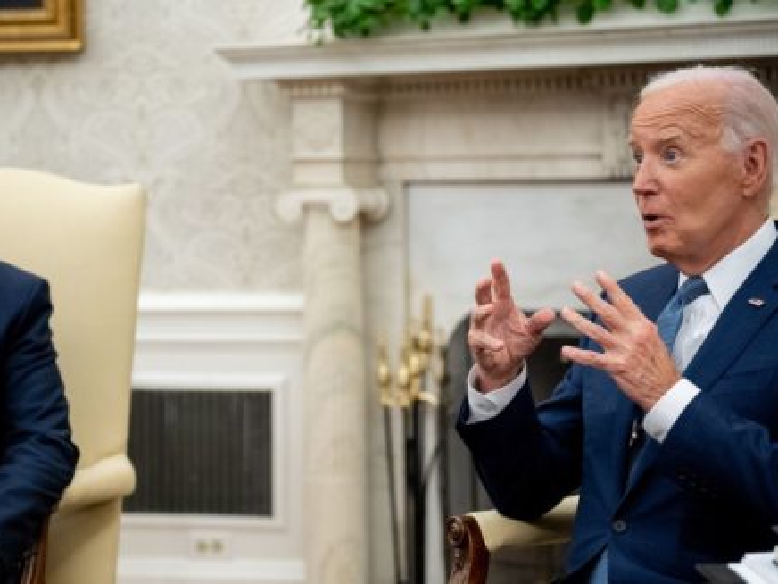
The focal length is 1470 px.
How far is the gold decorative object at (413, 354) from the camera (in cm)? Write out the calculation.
Opposite edges: (426, 295), (426, 403)
Real size ≈ 32.4 cm
Apparent size = 403 - 295 = 108 px
Distance from the camera = focal length · real size / apparent size = 1470 · 32.4 / 108 = 441.0 cm
